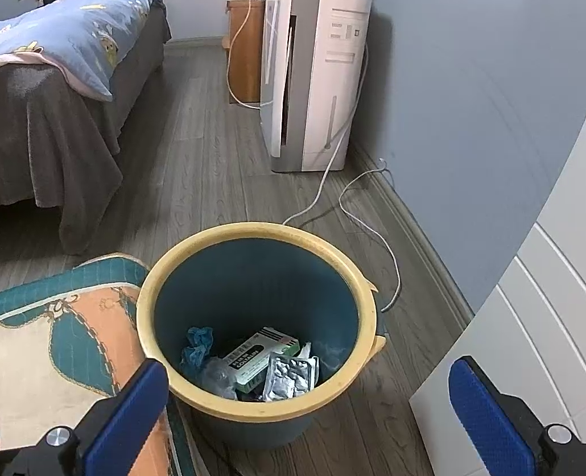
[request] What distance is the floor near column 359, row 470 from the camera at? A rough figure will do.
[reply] 449 mm.
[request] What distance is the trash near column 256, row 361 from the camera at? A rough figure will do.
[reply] 483 mm.
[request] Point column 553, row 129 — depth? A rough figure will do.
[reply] 380 mm.
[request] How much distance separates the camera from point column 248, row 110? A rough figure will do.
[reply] 1463 mm.
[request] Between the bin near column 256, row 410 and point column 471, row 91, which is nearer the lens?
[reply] The bin near column 256, row 410.
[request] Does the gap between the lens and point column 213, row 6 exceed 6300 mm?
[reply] No.
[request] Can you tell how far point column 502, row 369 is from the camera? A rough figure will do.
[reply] 314 mm.
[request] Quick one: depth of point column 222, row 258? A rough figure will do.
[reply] 453 mm.
